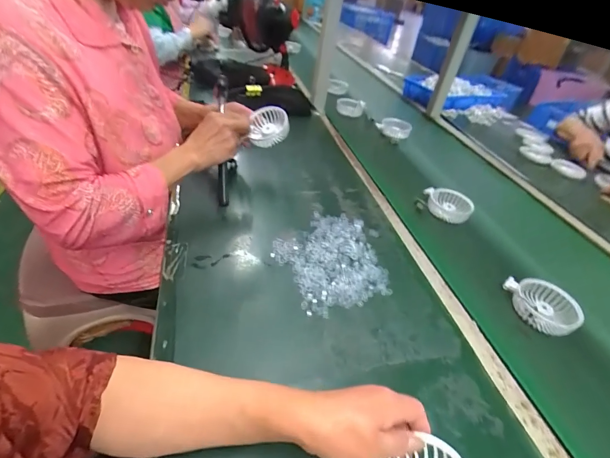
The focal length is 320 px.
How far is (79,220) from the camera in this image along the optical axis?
43.4 cm

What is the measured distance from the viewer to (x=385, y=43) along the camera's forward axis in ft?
7.874

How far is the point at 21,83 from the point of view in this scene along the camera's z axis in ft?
1.202

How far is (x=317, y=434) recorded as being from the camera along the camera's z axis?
0.273 m

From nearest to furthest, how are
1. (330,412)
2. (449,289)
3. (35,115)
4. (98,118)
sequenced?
(330,412)
(35,115)
(98,118)
(449,289)

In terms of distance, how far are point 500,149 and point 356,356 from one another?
0.920m

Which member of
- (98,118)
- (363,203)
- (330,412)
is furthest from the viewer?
(363,203)

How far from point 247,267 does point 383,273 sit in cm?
21.9

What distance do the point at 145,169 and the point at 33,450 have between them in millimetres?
365

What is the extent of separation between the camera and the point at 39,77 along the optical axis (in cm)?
37.9

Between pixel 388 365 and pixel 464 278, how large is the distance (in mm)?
397

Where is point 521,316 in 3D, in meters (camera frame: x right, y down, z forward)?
(0.333, 0.134, 0.499)

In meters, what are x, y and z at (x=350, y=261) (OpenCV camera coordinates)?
(0.075, 0.053, 0.535)

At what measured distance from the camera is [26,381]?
0.817ft

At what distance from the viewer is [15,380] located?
24.4 centimetres

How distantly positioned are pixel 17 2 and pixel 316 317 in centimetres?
51.3

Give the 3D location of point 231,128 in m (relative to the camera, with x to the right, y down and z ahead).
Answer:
(-0.127, -0.171, 0.556)

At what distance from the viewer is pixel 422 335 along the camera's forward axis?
0.453m

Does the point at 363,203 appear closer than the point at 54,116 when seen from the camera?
No

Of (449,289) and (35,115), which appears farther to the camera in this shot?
(449,289)

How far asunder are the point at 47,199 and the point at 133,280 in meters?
0.256

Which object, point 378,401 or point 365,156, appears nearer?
point 378,401

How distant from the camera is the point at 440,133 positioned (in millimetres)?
1119
